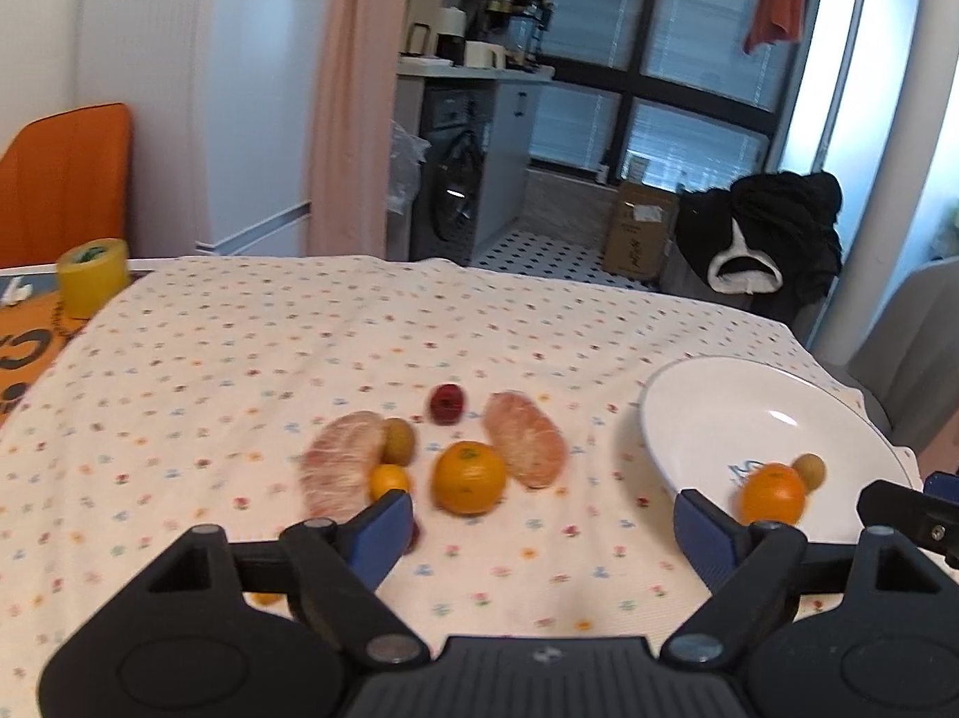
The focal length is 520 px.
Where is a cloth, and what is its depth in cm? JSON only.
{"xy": [183, 408], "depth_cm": 27.3}
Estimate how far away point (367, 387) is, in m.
0.335
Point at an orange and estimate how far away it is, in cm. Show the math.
Position in the image: (467, 483)
Edges: (468, 441), (468, 514)
Apparent span = 514 − 441 = 73 px
Physical span ≈ 3.8 cm
Distance = focal length × physical span / apparent span = 520 × 3.8 / 73 = 27.1 cm
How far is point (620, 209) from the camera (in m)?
2.383
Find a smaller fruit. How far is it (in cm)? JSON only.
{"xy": [448, 398], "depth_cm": 31.3}
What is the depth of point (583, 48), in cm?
235.5
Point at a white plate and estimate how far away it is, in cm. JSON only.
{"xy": [717, 417], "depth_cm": 35.6}
